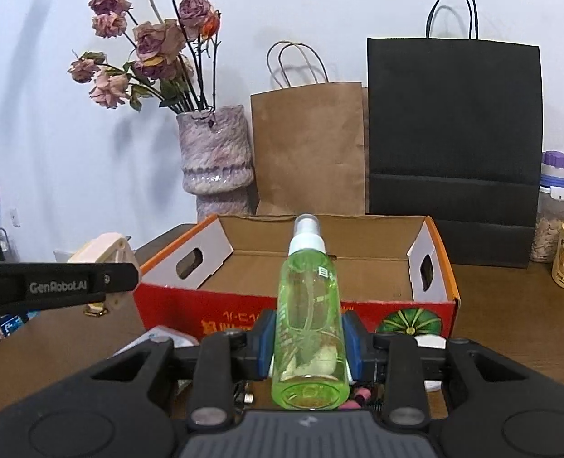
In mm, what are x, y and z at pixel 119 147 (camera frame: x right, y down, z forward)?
(-432, -216, 800)

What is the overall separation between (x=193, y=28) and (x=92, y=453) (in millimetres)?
514

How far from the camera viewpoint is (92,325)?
0.38 m

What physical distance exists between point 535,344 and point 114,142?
958 mm

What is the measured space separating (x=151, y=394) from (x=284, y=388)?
53 millimetres

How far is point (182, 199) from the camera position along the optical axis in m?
0.77

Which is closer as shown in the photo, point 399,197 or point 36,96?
point 399,197

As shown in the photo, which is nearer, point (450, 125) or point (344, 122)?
point (450, 125)

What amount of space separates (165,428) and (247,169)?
0.56 m

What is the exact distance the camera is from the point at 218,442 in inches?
1.89

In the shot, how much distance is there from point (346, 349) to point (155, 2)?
812mm

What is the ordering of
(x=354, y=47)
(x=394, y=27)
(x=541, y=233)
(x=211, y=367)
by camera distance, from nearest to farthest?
1. (x=211, y=367)
2. (x=541, y=233)
3. (x=394, y=27)
4. (x=354, y=47)

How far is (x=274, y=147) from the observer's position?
57.6cm

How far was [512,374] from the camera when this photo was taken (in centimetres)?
6.2

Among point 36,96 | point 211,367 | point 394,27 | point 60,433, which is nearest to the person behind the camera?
point 60,433

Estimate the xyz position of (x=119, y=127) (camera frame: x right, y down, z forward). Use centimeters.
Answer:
(-42.7, -26.3, 78.0)

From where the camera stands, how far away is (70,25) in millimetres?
737

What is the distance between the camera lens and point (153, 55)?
43.0cm

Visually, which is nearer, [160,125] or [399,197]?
[399,197]

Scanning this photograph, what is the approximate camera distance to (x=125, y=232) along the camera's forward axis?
895mm

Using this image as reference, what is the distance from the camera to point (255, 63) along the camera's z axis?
1.929 feet

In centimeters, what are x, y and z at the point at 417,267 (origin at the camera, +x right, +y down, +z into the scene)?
(17.2, 4.8, 40.4)

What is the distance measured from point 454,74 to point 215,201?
44.0 cm
